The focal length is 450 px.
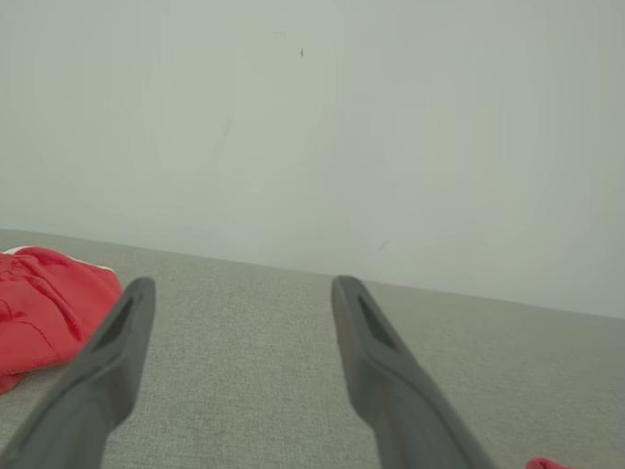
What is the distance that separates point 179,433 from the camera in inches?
9.44

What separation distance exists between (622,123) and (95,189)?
771mm

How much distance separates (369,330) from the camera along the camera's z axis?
92 millimetres

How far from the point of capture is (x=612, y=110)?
2.326 ft

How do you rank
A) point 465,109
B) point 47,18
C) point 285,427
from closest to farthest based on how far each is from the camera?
1. point 285,427
2. point 47,18
3. point 465,109

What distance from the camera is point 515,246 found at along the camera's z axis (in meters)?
0.754

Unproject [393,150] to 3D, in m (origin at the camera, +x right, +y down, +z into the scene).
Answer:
(0.114, -0.119, 0.672)

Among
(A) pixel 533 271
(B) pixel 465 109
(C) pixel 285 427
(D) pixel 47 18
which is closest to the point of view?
(C) pixel 285 427

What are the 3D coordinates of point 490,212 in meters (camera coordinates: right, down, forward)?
(0.268, -0.031, 0.728)

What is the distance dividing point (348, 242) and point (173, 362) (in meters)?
0.446

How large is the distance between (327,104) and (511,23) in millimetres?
258

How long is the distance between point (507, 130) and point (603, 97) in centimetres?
13.9

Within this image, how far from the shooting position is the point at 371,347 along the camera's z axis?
0.085 meters

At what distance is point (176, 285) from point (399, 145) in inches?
15.88

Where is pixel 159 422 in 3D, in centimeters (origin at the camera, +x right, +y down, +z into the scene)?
(-9.0, 11.2, 24.3)

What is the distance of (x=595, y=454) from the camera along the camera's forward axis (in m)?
0.320

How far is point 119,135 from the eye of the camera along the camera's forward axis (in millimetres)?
601

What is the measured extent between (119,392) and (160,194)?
0.598 meters

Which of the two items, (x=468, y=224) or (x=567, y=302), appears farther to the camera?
(x=567, y=302)

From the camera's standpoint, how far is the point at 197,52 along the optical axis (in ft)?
1.933

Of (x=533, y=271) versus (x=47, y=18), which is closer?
(x=47, y=18)

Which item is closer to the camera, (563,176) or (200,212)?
(200,212)

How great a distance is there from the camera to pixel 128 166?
61.4 cm
